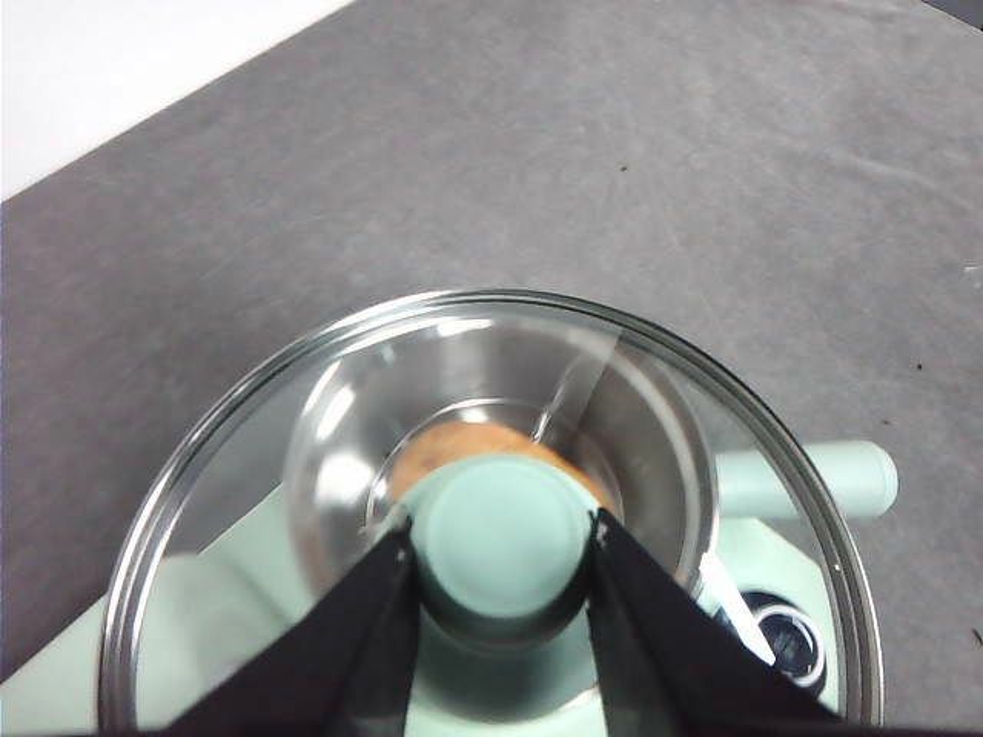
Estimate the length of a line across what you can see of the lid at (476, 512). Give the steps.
Real span ≈ 15.5 cm
Opposite edges: (140, 512), (837, 512)
Span in the image = 837 - 140 = 697 px
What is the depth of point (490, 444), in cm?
19.0
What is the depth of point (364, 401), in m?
0.181
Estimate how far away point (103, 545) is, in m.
0.366
